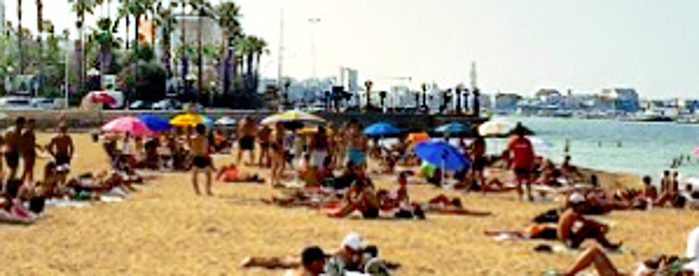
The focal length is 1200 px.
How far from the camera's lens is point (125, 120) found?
26.7m

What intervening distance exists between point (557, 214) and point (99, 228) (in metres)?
7.72

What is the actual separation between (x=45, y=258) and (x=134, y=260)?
39.3 inches

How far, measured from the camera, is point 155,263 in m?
13.3

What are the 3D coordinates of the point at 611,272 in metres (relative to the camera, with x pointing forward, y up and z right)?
(12.36, -1.35, 2.60)

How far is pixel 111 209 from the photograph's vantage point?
19468mm

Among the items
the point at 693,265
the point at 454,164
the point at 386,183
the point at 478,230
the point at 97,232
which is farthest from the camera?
the point at 386,183

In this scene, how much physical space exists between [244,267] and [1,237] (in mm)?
3574

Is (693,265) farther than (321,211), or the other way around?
(321,211)

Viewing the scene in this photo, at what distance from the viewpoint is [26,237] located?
14.9 m

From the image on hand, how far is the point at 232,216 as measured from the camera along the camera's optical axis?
63.8ft

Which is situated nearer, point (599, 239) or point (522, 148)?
point (599, 239)

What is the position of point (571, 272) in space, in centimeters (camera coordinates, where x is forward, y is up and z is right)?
(1272, -139, 228)

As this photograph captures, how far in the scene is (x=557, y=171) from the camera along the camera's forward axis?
38289 mm

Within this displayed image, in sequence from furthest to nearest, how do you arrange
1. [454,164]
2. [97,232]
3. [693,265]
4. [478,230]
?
[454,164] > [478,230] > [97,232] > [693,265]

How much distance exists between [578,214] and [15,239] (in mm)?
7483

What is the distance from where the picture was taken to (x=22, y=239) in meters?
14.6

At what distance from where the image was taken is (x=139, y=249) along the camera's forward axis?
14482 mm

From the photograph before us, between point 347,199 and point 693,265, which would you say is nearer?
point 693,265

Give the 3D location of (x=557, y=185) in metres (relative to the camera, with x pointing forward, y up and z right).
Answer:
(33.31, -1.30, 5.60)

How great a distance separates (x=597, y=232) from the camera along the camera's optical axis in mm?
16622

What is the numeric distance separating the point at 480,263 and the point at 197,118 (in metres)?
17.9

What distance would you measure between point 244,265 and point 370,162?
98.5 ft
